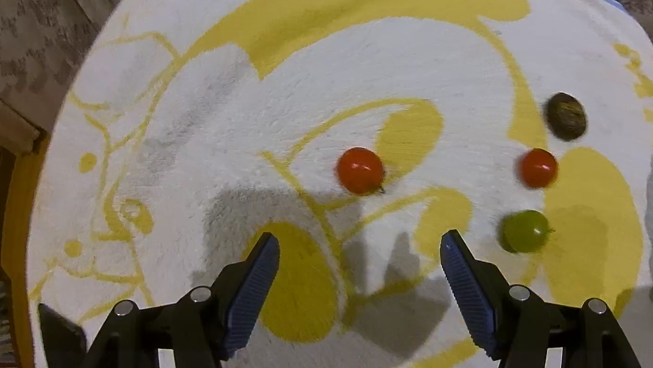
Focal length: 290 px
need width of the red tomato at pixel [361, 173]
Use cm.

Approximately 2.9cm.

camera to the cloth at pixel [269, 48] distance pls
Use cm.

Approximately 19.9cm.

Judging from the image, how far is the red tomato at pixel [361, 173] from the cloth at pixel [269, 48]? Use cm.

Approximately 12.1cm.

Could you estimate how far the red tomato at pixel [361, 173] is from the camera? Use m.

Approximately 0.159m.

